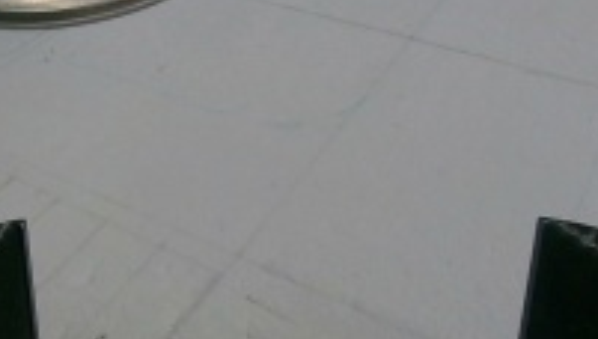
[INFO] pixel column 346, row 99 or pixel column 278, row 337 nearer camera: pixel column 278, row 337
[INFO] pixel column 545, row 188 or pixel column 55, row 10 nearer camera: pixel column 545, row 188
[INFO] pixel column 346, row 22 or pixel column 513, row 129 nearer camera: pixel column 513, row 129
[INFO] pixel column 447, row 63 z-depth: 24.5 centimeters
